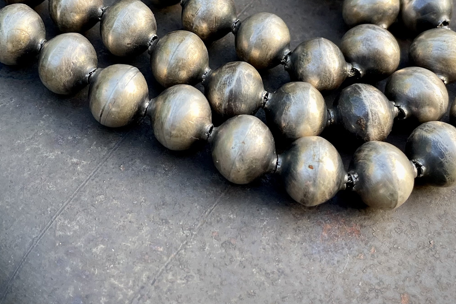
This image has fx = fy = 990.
| camera depth of point [152, 223] | 15.0 cm |
| camera depth of the oxidized bead at [180, 117] | 15.3 cm |
| camera depth of point [327, 74] | 16.2 cm |
| camera depth of point [125, 160] | 15.7 cm |
| camera depth of point [285, 166] | 15.1 cm |
| true distance point [327, 74] to the oxidized bead at [180, 117] | 2.6 cm |
